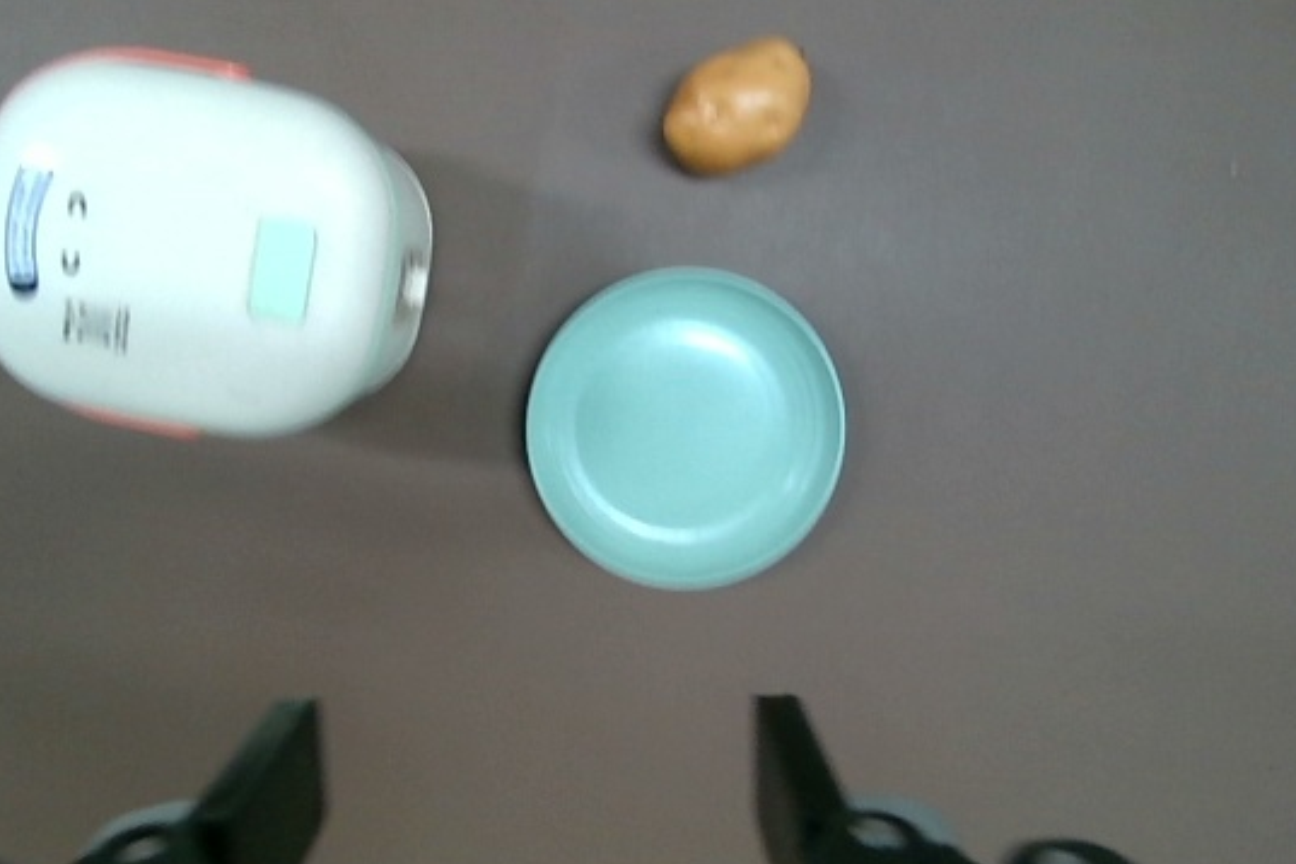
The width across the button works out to 2.6 centimeters.
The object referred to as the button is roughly 4.6 centimeters long.
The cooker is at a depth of 40.8 centimeters.
